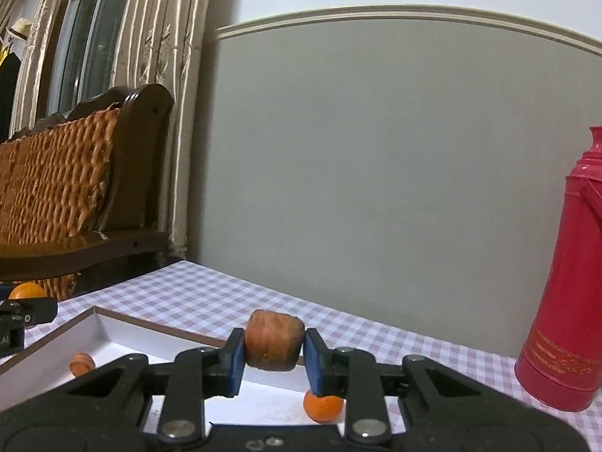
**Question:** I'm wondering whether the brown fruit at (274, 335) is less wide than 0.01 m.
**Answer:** No

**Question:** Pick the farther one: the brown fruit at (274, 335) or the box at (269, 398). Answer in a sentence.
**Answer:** Ranking the brown fruit at (274, 335) and the box at (269, 398) by depth, the farther comes out as the box.

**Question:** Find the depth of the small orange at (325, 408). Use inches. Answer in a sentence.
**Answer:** The small orange at (325, 408) lies at roughly 10.8 in from the camera.

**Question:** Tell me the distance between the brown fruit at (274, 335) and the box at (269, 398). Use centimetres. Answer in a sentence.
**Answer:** The distance separating the brown fruit at (274, 335) and the box at (269, 398) is roughly 21.3 cm.

